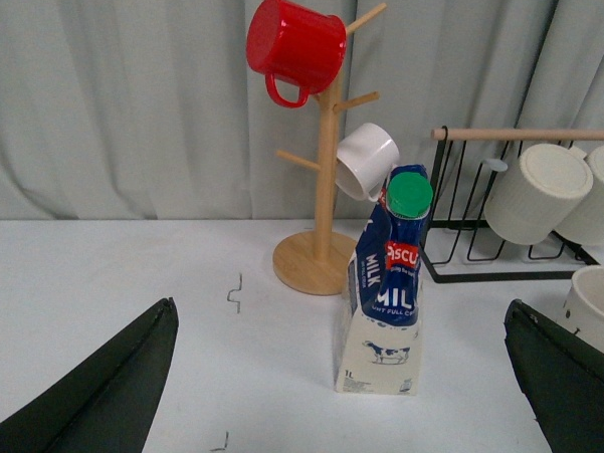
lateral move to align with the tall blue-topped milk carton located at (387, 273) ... 0.05m to the right
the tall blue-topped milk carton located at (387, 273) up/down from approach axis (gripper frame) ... 0.10m down
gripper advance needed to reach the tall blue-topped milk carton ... 0.14m
